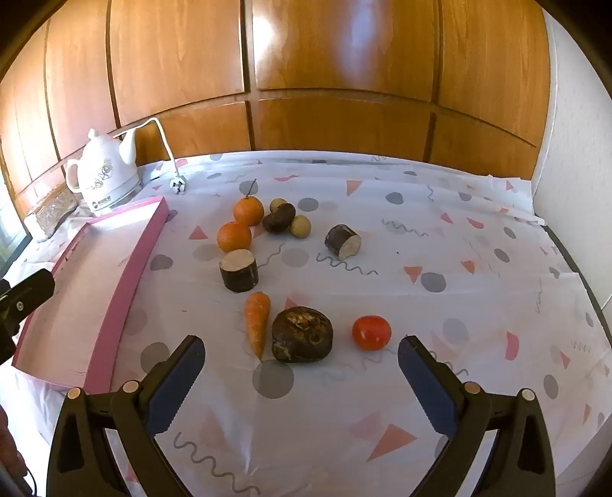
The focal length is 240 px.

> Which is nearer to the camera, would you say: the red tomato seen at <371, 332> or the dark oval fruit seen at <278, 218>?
the red tomato
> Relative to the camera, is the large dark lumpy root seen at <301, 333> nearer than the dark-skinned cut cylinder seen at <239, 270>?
yes
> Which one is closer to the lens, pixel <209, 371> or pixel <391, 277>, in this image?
pixel <209, 371>
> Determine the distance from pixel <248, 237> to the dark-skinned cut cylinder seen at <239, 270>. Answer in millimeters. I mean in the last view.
58 millimetres
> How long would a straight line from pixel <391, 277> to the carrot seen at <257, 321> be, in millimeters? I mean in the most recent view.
142 millimetres
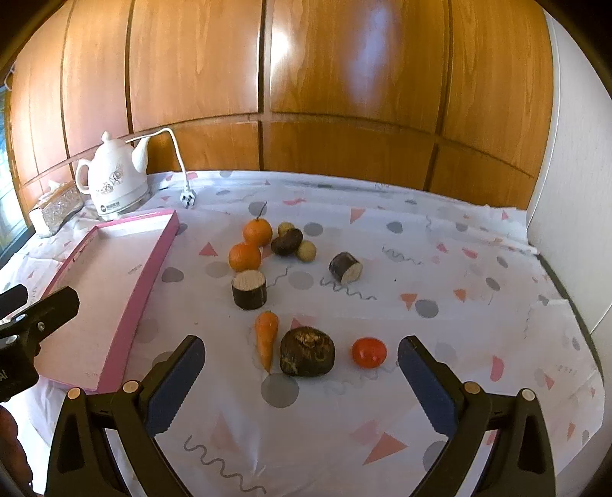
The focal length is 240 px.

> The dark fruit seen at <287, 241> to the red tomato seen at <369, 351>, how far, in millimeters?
167 millimetres
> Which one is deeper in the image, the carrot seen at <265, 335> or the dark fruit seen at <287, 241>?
the dark fruit
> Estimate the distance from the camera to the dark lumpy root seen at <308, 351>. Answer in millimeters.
177 millimetres
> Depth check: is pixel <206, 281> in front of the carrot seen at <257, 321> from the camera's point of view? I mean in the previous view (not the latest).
no
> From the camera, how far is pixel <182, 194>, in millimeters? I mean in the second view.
405 millimetres
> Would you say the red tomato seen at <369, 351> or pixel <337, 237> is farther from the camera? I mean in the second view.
pixel <337, 237>
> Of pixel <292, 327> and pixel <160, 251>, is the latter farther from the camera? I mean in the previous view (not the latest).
yes
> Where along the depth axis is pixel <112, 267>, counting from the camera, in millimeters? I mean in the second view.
264 millimetres
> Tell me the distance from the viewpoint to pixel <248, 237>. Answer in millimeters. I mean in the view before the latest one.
252 millimetres
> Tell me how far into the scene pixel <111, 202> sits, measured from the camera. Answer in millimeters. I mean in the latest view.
373 millimetres
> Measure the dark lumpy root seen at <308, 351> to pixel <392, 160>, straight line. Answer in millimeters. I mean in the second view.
455 millimetres
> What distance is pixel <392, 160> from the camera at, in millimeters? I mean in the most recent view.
456 millimetres
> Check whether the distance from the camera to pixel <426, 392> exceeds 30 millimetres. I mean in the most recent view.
yes
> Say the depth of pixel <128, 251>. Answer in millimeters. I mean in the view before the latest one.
262 millimetres
